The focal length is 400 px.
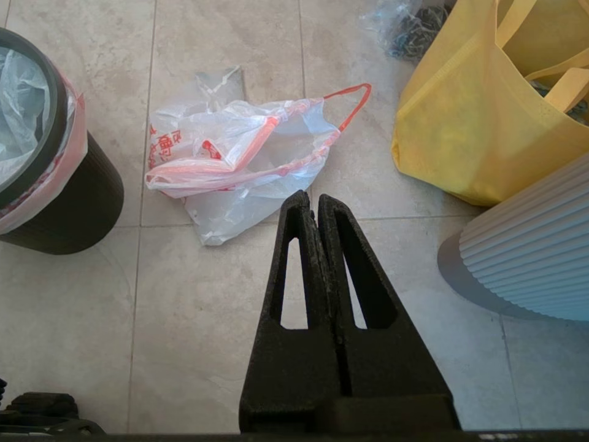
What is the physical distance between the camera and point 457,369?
0.63 meters

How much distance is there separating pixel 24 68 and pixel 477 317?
75.2cm

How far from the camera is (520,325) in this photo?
0.67 metres

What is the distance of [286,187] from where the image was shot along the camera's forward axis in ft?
2.06

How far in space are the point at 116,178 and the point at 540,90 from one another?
63.0 centimetres

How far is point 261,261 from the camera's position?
0.67m

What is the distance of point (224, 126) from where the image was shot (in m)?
0.58

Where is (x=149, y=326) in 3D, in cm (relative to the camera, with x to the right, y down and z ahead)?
(-23.7, 17.2, 63.3)

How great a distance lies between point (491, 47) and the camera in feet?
1.43

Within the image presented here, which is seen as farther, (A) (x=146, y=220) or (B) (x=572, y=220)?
(A) (x=146, y=220)

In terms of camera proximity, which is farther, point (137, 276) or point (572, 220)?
point (137, 276)

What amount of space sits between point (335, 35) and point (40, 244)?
65.2 cm

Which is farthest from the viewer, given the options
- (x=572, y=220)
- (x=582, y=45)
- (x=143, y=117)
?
(x=143, y=117)

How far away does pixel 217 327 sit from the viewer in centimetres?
63.8

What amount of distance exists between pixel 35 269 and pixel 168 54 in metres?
0.47

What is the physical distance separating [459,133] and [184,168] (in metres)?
0.41

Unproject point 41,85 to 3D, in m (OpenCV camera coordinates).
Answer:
(-0.308, -0.165, 0.468)

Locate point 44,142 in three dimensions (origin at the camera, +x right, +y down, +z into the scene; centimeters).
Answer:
(-28.2, -8.8, 43.5)

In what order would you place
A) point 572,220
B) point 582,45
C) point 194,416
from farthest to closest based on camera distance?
point 194,416
point 582,45
point 572,220

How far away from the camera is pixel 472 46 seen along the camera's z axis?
0.52 meters

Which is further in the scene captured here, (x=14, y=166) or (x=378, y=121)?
(x=378, y=121)

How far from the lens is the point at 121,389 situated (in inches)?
23.76
